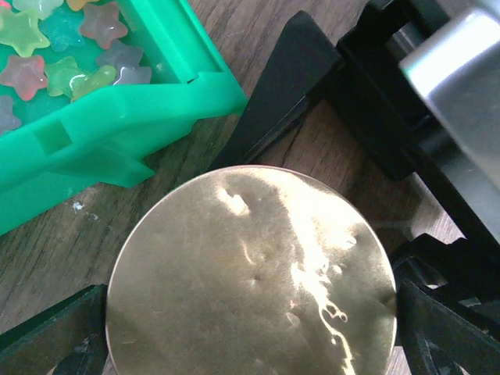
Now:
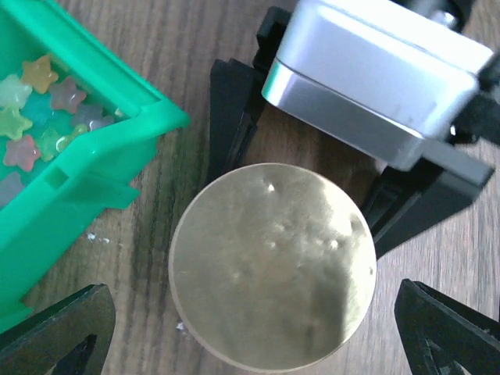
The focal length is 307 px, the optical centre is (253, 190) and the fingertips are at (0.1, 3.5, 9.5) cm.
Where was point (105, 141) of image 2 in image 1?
[141, 106]
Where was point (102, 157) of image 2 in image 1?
[128, 126]
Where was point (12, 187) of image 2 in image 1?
[1, 114]
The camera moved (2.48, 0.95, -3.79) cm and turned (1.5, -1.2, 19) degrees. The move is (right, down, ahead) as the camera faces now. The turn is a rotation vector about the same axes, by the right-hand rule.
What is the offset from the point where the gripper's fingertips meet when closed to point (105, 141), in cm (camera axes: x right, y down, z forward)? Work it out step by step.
Match in image 1: (141, 106)
Lens distortion: small
Corrected for the turn = (141, 106) rotated by (-1.5, 1.2, -19) degrees = (129, 154)
Disparity in x = 129 - 105 = 24 px
Pixels from centre = 129 - 253 = -124 px
Depth = (focal length · move right - pixels from centre · move ahead) / disparity = (307 · 2.48 - (-124) · (-3.79)) / 24 = (761.36 - 469.96) / 24 = 291.4 / 24 = 12.1 cm
Right of the camera = (x - centre x) · depth / focal length = (105 - 253) · 12.1 / 307 = -5.8 cm
Down from the camera = (y - centre y) · depth / focal length = (141 - 190) · 12.1 / 307 = -1.9 cm
Offset = (right, down, depth) - fingertips = (-5.8, -1.9, 12.1) - (0.1, 3.5, 9.5) = (-5.9, -5.4, 2.6) cm
Between the fingers? no
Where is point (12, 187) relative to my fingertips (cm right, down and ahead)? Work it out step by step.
Match in image 1: (1, 114)
Lens distortion: small
Corrected for the turn = (1, 114) rotated by (-1.5, 1.2, -19) degrees = (3, 207)
Disparity in y = 207 - 187 = 20 px
Pixels from centre = 207 - 190 = 17 px
Depth = (focal length · move down - pixels from centre · move ahead) / disparity = (307 · 0.95 - 17 · (-3.79)) / 20 = (291.65 - (-64.43)) / 20 = 356.08 / 20 = 17.8 cm
Right of the camera = (x - centre x) · depth / focal length = (12 - 253) · 17.8 / 307 = -14.0 cm
Down from the camera = (y - centre y) · depth / focal length = (187 - 190) · 17.8 / 307 = -0.2 cm
Offset = (right, down, depth) - fingertips = (-14.0, -0.2, 17.8) - (0.1, 3.5, 9.5) = (-14.1, -3.7, 8.3) cm
Between the fingers? no
